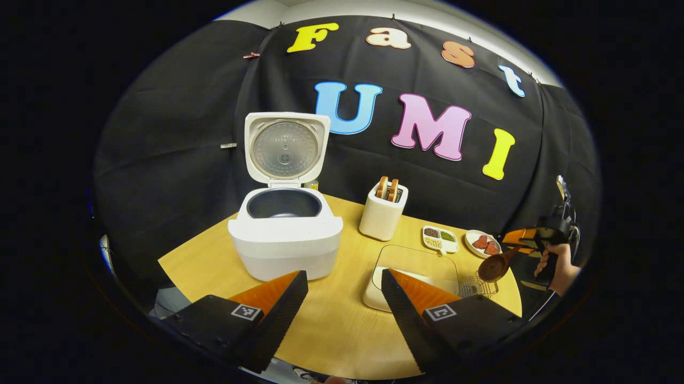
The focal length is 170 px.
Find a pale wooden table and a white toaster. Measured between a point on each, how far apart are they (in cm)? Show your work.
Pale wooden table: pixel (331, 325), depth ≈ 25.1 cm
White toaster: pixel (382, 216), depth ≈ 50.6 cm
Offset across the image ≈ 27.1 cm
Depth offset = 50.6 - 25.1 = 25.5 cm
Distance = √(offset across the image² + depth offset²) = √(27.1² + 25.5²) = 37.2 cm
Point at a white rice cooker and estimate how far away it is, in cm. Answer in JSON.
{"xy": [286, 240], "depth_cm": 25.8}
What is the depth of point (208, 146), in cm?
67.8
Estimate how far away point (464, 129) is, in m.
0.558
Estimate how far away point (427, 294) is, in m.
0.091
